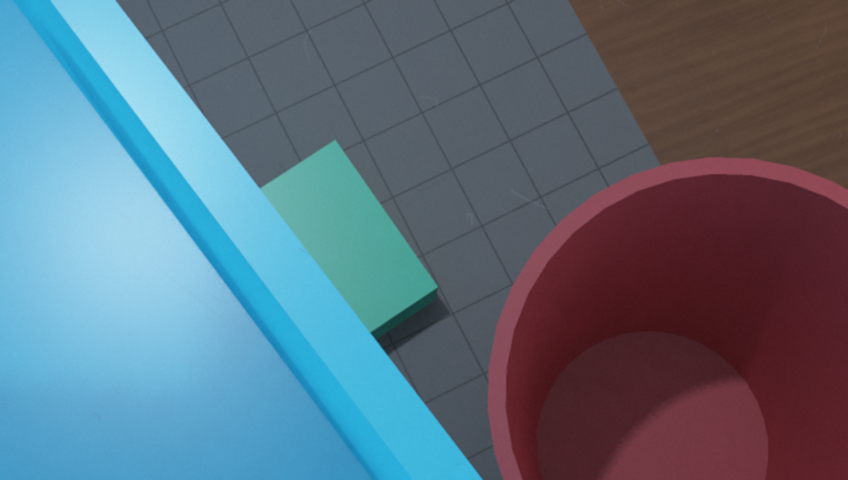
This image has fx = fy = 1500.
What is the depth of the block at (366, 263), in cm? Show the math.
Physical span: about 4.3 cm
Edge pixels: (297, 164), (405, 318)
Span in the image = sqrt((405 - 297)^2 + (318 - 164)^2) = 188 px
Depth = focal length * physical span / span in the image = 1500 * 4.3 / 188 = 34.3 cm
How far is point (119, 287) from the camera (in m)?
0.349
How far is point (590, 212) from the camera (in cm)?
26.0
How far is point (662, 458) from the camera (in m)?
0.340
